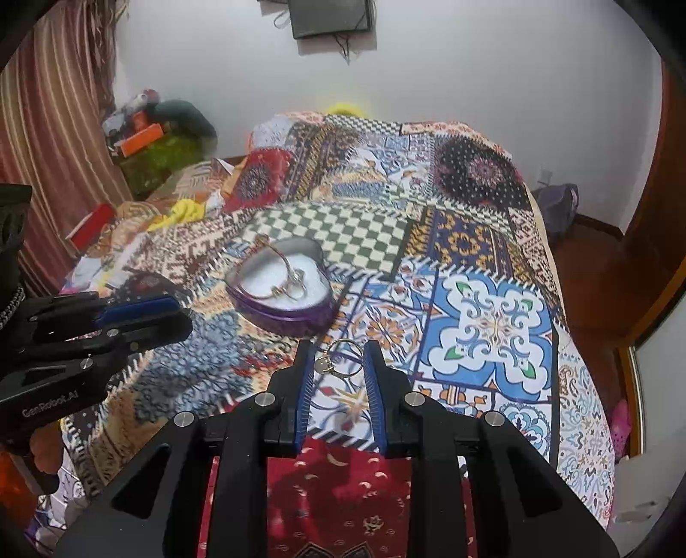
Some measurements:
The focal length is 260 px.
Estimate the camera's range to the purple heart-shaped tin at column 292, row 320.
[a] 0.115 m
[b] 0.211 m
[b]

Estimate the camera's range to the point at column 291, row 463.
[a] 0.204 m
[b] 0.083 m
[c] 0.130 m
[c]

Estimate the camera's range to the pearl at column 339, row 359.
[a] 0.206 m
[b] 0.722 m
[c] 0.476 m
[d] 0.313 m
[a]

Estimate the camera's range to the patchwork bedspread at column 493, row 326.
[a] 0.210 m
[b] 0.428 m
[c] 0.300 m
[a]

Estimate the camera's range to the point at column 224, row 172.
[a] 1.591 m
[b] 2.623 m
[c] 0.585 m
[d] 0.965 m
[d]

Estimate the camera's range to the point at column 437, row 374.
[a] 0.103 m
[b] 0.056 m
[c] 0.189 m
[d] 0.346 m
[c]

